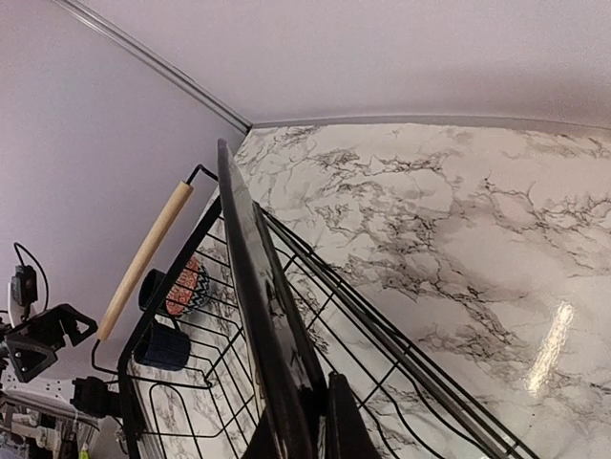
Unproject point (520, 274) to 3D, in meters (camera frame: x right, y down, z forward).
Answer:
(0.201, 0.043, 0.248)

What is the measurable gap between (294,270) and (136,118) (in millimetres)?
582

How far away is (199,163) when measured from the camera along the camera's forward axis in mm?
850

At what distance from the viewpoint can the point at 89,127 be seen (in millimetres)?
661

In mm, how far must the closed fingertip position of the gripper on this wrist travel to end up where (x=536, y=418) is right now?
232

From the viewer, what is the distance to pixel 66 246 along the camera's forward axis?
2.226 ft

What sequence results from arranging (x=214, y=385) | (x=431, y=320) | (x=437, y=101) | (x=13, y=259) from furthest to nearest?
(x=13, y=259) > (x=214, y=385) > (x=437, y=101) > (x=431, y=320)

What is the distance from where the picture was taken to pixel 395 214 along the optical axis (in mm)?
385

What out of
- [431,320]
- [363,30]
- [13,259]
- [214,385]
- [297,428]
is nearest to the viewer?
[297,428]

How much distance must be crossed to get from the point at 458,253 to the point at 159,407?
0.617 meters

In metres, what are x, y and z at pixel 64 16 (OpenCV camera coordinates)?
(-0.569, -0.512, 0.544)

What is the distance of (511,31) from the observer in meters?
0.220

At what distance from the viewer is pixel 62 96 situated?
603mm

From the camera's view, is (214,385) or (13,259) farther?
(13,259)

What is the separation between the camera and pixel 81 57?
60.6 cm

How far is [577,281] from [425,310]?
0.497 ft

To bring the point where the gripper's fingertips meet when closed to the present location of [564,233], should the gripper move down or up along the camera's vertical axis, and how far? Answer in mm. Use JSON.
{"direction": "up", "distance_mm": 46}

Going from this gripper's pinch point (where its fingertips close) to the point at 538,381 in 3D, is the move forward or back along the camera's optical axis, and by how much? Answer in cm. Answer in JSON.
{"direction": "forward", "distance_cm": 10.3}

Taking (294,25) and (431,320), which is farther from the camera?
(294,25)

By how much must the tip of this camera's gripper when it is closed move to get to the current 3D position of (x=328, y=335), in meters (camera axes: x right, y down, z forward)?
(0.035, 0.075, 0.279)

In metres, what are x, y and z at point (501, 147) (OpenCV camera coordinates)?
(0.228, -0.089, 0.313)

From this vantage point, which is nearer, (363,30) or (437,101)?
(363,30)

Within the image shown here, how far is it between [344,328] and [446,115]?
0.304 m

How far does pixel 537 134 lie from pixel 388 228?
0.211 meters

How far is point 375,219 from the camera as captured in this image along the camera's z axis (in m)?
0.404

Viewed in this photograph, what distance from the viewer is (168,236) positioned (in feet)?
2.704

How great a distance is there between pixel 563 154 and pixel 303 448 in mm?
354
